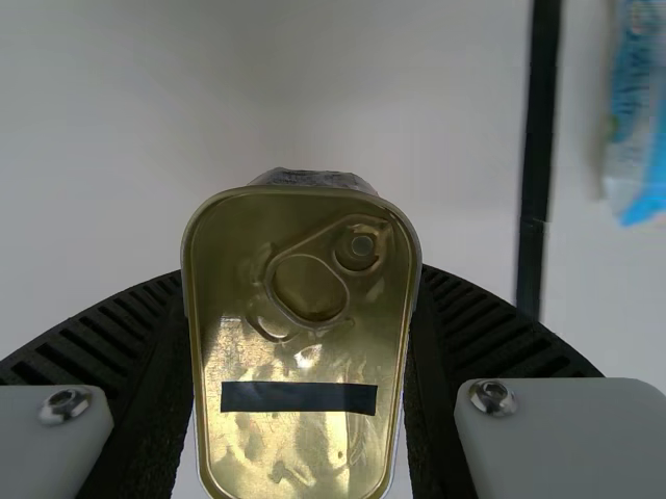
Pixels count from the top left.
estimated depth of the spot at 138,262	267mm.
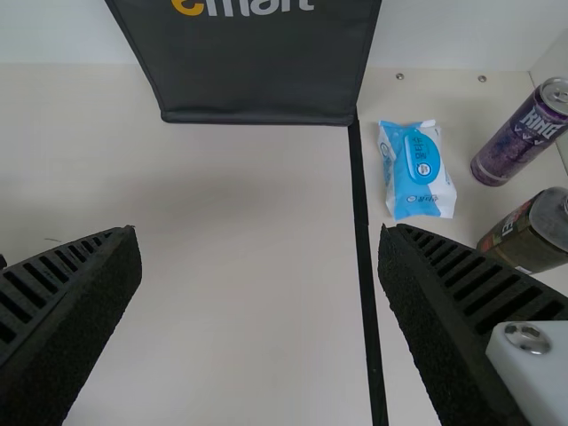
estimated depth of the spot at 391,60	588mm.
